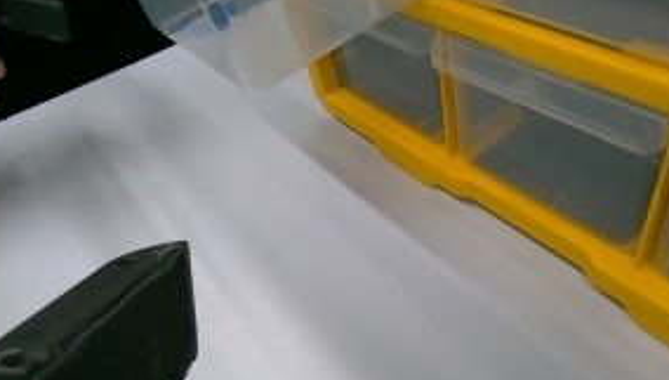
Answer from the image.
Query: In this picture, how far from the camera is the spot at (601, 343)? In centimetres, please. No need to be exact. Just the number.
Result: 22
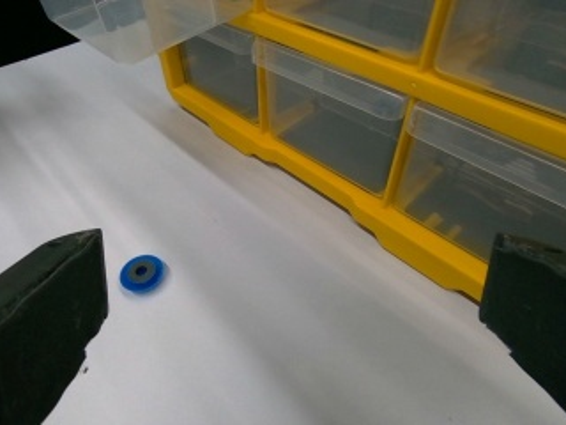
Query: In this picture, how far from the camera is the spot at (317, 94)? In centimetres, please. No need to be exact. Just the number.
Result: 26
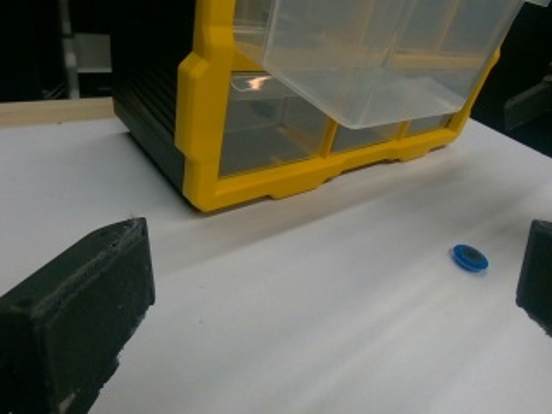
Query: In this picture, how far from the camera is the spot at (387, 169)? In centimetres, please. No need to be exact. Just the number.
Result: 40
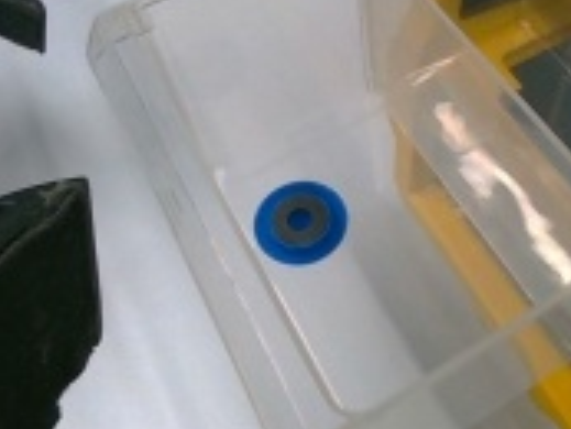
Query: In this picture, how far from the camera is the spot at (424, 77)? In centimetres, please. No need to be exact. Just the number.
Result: 19
